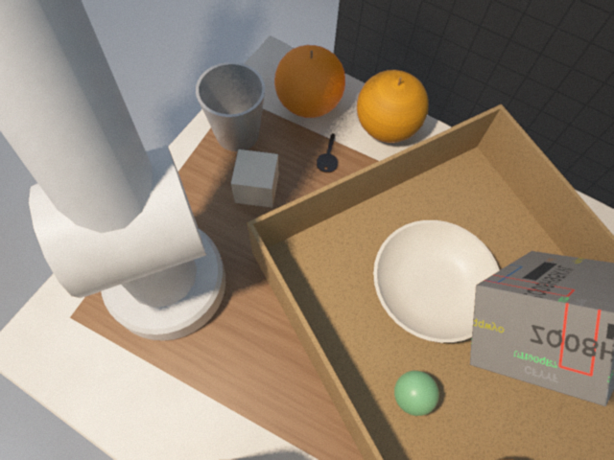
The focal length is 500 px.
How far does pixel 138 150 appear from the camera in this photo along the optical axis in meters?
0.316

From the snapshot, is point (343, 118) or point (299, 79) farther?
point (343, 118)

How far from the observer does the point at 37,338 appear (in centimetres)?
48.7

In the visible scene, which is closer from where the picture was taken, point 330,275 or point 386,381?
point 386,381

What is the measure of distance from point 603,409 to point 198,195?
0.463m

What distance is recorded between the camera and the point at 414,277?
1.701 ft

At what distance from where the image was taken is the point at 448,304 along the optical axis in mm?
508

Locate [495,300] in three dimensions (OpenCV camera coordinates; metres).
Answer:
(0.143, 0.054, 0.378)

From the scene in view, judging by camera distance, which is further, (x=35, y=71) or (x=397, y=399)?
(x=397, y=399)

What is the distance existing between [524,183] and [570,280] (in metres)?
0.176

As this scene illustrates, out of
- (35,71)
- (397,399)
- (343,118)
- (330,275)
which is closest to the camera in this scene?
(35,71)

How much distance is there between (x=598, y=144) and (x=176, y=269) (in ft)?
2.282

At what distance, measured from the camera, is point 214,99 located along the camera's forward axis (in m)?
0.560

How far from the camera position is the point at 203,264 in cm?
48.7

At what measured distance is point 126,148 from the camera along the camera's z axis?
0.301 meters

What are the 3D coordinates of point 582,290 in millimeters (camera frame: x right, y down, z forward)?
(207, 46, 373)

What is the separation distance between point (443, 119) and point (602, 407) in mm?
590

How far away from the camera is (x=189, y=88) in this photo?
177.1cm

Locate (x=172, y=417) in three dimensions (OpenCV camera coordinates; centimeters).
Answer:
(-12.5, 17.4, 46.1)

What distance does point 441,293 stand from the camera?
0.512m

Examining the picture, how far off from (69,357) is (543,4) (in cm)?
70.9

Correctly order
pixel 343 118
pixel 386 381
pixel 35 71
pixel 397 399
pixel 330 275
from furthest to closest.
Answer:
pixel 343 118 > pixel 330 275 > pixel 386 381 > pixel 397 399 > pixel 35 71

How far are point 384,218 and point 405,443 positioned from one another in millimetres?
229
